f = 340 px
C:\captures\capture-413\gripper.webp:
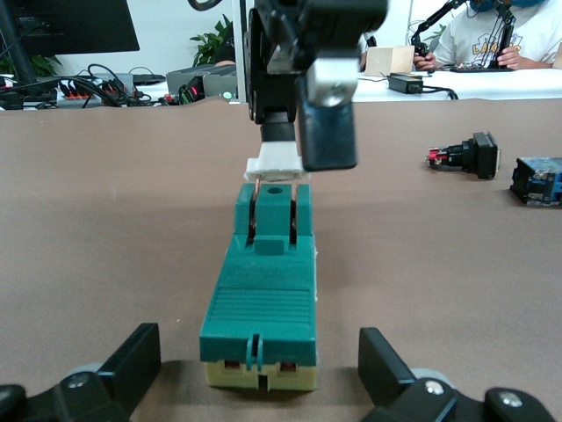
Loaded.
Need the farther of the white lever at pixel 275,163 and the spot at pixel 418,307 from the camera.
The white lever at pixel 275,163
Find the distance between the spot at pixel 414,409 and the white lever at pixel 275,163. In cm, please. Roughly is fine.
15 cm
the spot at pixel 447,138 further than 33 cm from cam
Yes
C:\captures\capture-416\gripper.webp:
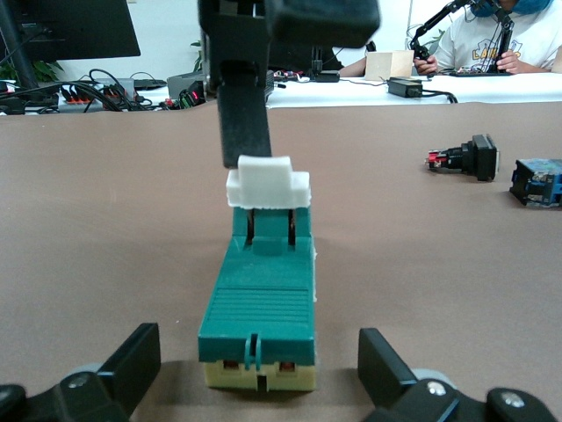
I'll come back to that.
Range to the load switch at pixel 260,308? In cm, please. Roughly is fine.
13 cm
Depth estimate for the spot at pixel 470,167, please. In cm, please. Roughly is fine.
34 cm
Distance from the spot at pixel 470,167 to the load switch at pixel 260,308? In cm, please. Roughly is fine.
29 cm
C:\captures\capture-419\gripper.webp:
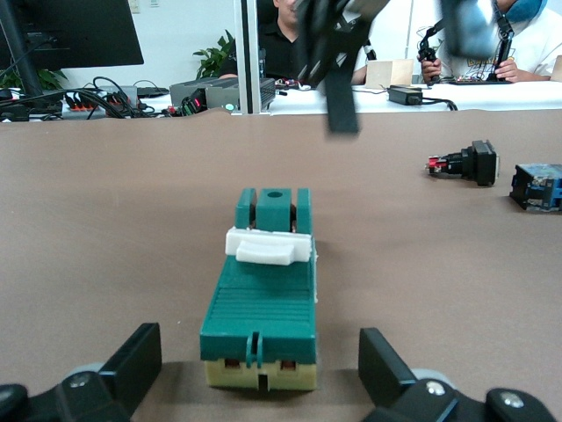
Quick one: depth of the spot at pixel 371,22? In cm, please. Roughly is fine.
22 cm
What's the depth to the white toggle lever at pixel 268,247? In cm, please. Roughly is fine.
16 cm
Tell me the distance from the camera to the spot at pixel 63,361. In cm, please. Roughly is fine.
15 cm
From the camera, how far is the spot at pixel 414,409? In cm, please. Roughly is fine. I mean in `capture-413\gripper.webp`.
9 cm
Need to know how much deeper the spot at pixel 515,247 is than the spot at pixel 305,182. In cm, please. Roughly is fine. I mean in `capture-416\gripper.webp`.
5 cm
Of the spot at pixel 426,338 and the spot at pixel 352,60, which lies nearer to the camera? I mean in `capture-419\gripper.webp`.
The spot at pixel 426,338
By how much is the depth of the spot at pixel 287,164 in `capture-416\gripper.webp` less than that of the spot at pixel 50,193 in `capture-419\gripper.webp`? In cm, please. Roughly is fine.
17 cm
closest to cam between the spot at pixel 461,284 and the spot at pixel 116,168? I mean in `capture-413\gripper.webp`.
The spot at pixel 461,284
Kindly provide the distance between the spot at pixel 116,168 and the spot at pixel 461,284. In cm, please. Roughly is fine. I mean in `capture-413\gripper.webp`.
35 cm
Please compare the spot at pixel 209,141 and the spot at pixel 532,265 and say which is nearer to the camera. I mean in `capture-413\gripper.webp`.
The spot at pixel 532,265
